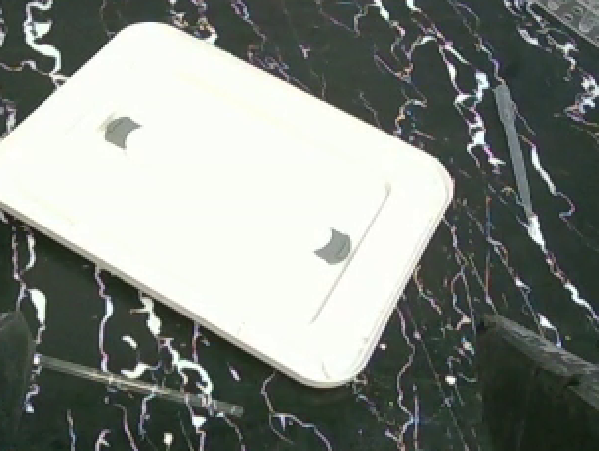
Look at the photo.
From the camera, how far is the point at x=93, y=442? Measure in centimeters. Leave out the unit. 44.2
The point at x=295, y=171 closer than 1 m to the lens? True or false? True
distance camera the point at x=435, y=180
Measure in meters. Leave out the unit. 0.591
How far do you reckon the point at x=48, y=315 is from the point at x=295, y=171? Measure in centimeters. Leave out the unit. 21.1
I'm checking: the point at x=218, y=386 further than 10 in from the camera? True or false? True
